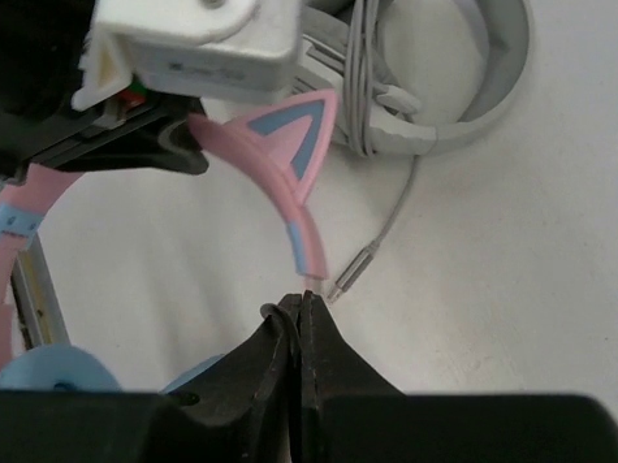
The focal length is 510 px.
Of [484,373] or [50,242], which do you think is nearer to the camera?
[484,373]

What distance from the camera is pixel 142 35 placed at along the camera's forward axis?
11.4 cm

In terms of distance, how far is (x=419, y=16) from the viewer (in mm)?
428

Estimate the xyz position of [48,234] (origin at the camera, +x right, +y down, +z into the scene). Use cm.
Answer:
(-22.1, 0.3, 43.7)

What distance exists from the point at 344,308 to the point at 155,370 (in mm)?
153

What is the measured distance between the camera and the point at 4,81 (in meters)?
0.160

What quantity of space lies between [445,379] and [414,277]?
7.6 cm

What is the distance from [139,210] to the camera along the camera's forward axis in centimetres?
42.8

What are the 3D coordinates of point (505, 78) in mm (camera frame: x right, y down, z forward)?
(140, -109, 360)

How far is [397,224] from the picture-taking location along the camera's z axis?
1.274 feet

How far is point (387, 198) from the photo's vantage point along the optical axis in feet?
1.295

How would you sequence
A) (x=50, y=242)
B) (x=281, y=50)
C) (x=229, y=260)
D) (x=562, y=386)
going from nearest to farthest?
(x=281, y=50)
(x=562, y=386)
(x=229, y=260)
(x=50, y=242)

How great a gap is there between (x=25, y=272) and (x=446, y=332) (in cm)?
34.9

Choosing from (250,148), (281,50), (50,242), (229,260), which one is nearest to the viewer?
(281,50)

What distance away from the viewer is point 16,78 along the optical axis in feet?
0.527

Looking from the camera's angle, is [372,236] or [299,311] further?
[372,236]

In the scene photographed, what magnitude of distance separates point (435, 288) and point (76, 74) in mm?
285

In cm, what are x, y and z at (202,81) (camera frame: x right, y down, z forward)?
(-2.7, -3.8, 13.1)

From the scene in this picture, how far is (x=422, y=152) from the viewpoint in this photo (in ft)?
1.215

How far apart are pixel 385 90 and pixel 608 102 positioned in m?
0.189

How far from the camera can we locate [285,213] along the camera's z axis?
0.711ft

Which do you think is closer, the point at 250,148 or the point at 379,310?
the point at 250,148

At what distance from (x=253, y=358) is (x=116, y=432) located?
2.48 inches
